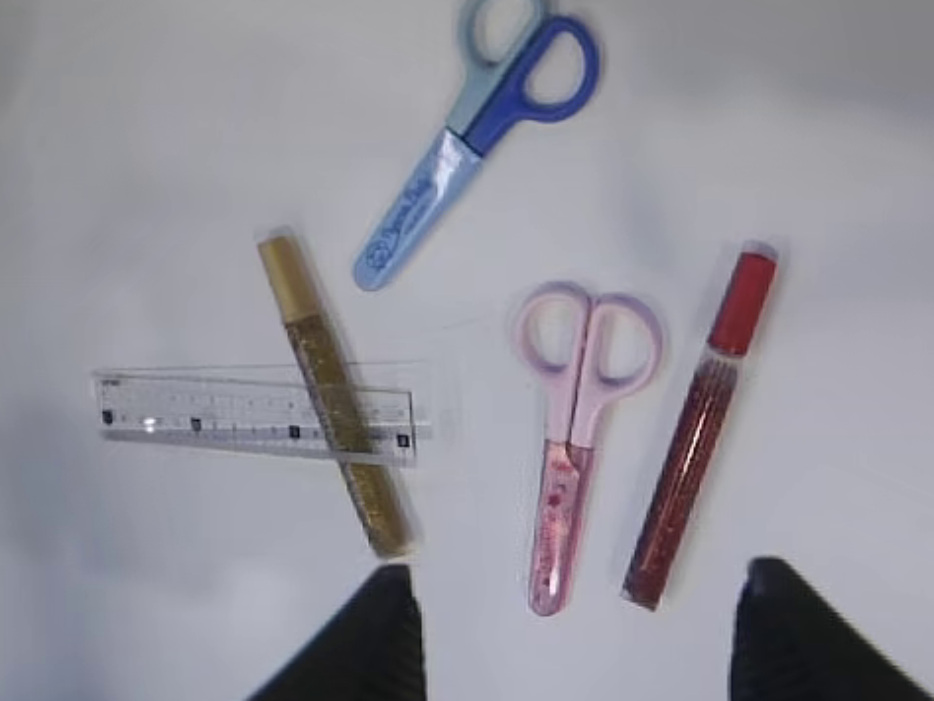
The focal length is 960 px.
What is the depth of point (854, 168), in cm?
30.2
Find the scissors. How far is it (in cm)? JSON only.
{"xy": [495, 99], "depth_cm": 33.0}
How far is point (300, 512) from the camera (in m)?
0.39
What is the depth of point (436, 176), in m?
0.34
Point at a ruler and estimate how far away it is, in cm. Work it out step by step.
Location: (207, 408)
Edge pixels: (252, 451), (259, 369)
Size in the image = √((259 - 252)² + (451 - 369)²) = 82 px
Physical size ≈ 3.5 cm
Depth = focal length × physical size / size in the image = 960 × 3.5 / 82 = 41.0 cm
